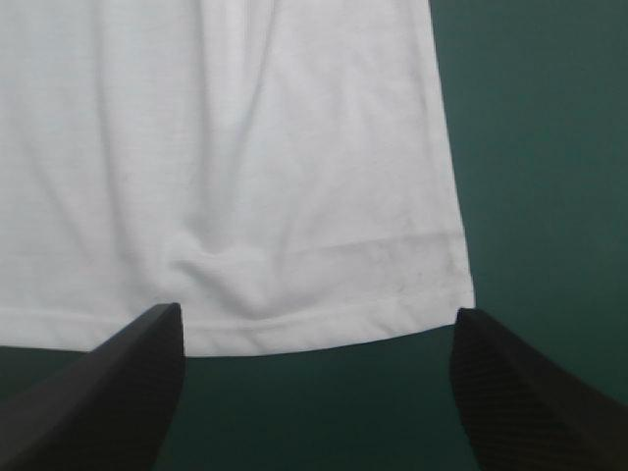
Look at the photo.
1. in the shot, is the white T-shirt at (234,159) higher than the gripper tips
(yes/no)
Yes.
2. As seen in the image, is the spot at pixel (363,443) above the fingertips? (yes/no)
No.
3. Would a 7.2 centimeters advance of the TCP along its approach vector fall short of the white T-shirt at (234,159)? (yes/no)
Yes
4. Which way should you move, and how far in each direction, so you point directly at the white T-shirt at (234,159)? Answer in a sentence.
Move the gripper 4.4 centimeters left and 0.9 centimeters up.
